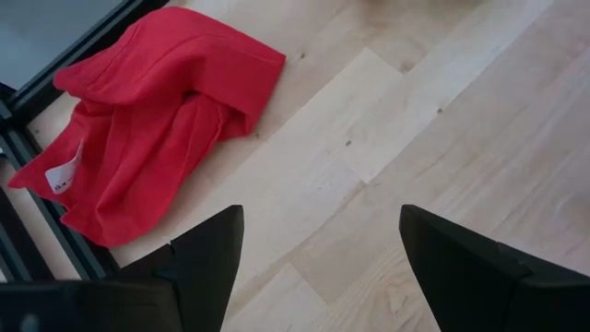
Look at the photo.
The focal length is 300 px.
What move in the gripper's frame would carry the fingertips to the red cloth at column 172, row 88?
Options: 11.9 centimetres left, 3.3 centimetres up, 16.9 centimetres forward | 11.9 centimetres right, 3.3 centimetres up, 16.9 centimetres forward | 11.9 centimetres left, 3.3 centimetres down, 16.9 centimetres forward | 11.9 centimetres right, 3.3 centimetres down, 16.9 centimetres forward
11.9 centimetres left, 3.3 centimetres up, 16.9 centimetres forward
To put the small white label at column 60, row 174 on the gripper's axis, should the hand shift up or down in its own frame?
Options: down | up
down
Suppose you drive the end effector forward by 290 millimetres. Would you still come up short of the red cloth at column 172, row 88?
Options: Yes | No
No
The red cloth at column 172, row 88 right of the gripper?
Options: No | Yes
No
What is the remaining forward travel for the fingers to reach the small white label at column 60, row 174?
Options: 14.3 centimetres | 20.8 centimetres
14.3 centimetres
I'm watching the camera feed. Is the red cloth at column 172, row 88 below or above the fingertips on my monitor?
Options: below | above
above
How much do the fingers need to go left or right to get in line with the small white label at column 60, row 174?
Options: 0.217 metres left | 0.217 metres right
0.217 metres left
